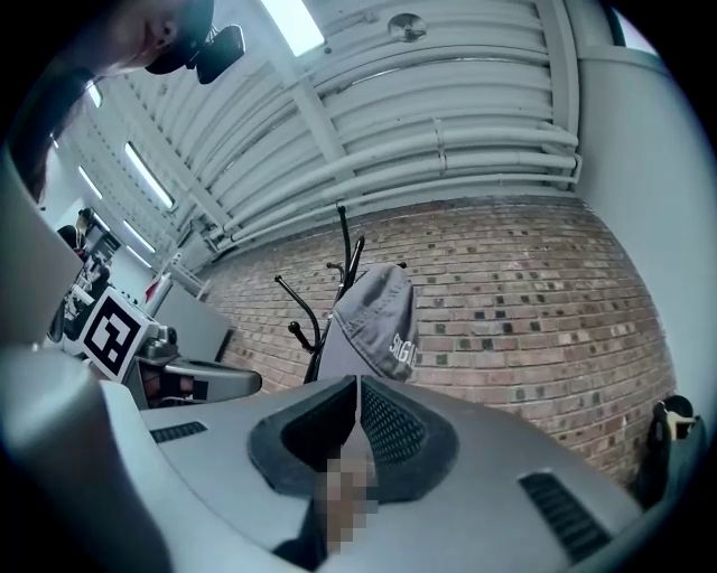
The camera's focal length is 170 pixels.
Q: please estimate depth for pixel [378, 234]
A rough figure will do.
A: 1096 millimeters.
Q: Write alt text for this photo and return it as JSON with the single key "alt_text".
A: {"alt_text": "Wide-angle view from a gripper of a coat stand holding a grey garment beside a brick wall in an indoor workspace."}
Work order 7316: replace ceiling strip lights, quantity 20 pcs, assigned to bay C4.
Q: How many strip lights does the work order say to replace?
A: The work order says to replace 20 pcs.
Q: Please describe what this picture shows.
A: A fisheye view past a grey gripper shows a grey garment on a dark coat stand in front of a brick wall, under a white ceiling with pipes and strip lights, with part of a person's face at the top left.
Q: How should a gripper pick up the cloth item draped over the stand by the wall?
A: Pinch a fold of the fabric gently and lift it up clear of the hooks before pulling it away, so it doesn't snag or tip the stand.
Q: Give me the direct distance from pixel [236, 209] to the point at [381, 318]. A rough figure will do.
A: 2665 millimeters.
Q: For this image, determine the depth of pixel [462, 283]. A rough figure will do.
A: 680 millimeters.
